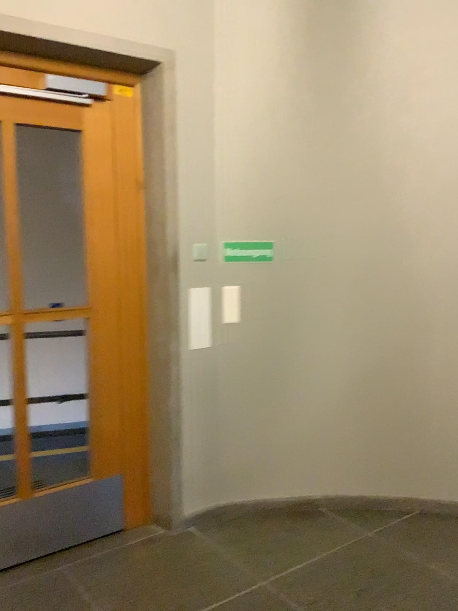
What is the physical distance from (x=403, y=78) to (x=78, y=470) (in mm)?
3090

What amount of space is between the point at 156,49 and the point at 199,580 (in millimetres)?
2489

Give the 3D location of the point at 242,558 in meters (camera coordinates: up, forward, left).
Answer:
(-1.24, 2.78, -0.07)

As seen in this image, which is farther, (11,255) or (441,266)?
(441,266)

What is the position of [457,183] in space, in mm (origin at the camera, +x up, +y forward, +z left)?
(656, 3071, -1227)

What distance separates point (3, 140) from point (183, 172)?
0.86m

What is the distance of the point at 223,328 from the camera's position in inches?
123

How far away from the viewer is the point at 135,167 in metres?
2.90

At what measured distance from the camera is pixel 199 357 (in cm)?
310

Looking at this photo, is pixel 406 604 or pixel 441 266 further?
pixel 441 266

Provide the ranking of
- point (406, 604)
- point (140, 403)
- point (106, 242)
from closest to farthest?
1. point (406, 604)
2. point (106, 242)
3. point (140, 403)

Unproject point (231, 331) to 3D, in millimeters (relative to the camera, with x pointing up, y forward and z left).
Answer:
(-141, 3150, -16)

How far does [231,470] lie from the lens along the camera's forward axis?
128 inches

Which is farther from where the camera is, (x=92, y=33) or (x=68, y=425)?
(x=68, y=425)

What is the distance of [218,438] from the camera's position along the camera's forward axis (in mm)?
3203

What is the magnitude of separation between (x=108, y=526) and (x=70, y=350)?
1.45 metres

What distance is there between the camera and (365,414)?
10.8 feet

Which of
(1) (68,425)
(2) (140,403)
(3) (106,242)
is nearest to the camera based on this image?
(3) (106,242)

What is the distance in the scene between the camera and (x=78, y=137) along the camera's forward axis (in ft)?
9.14

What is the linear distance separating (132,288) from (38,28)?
125 centimetres

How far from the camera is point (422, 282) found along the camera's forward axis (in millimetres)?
3161

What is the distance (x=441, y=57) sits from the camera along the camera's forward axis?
301cm

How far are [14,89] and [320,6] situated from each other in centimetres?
164
